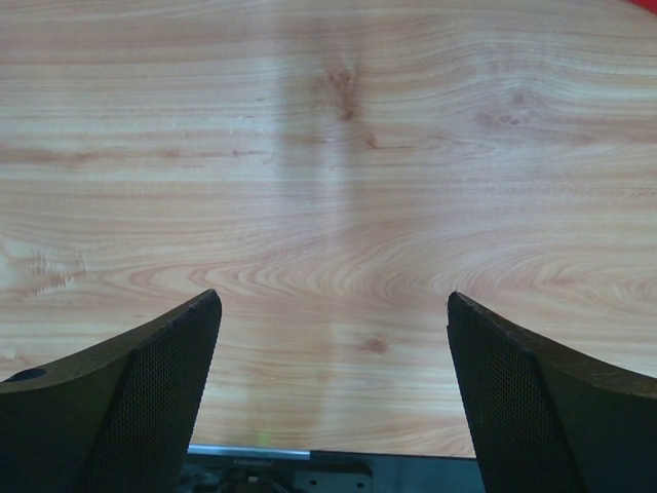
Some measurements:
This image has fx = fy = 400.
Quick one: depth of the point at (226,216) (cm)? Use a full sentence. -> The depth of the point at (226,216) is 24.5 cm.
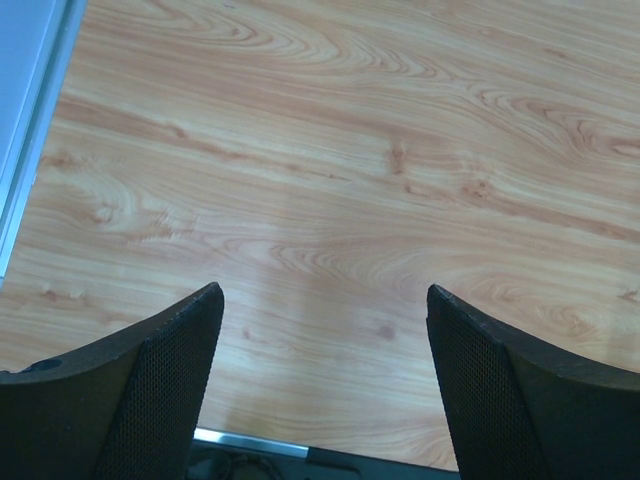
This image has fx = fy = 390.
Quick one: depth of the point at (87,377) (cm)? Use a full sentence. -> The depth of the point at (87,377) is 6.6 cm.
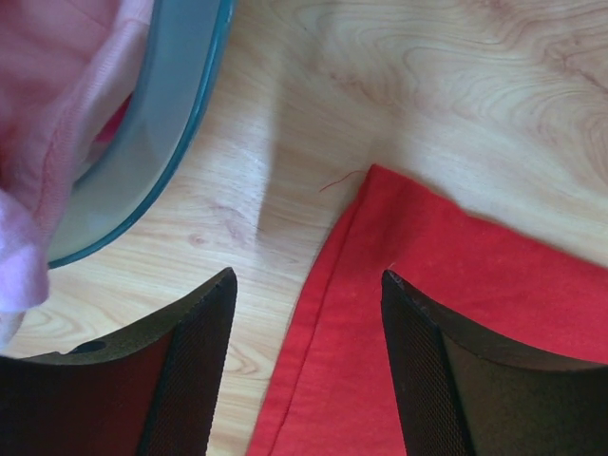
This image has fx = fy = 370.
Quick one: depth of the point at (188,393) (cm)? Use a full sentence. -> The depth of the point at (188,393) is 9.1 cm.
